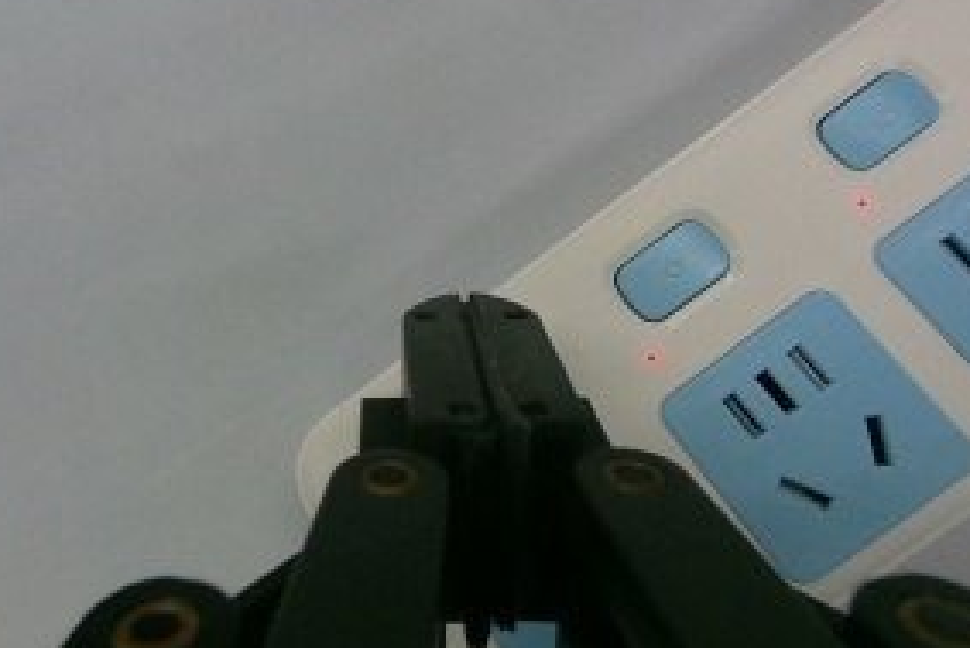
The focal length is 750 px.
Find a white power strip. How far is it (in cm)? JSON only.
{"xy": [776, 320], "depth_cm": 11.9}
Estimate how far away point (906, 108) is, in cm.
12.1
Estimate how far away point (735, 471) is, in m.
0.116
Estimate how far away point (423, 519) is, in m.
0.066
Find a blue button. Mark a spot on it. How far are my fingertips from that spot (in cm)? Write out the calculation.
Where the fingertips would meet: pixel (468, 355), depth ≈ 11.4 cm
Blue button: pixel (673, 265), depth ≈ 12.4 cm
Ahead = object depth - fingertip depth = 12.4 - 11.4 = 1.0 cm
Right of the fingertips ≈ 3.5 cm
Down from the fingertips ≈ -1.4 cm
Distance = sqrt(ahead^2 + right^2 + down^2) = sqrt(1.0^2 + 3.5^2 + (-1.4)^2) = 3.9 cm
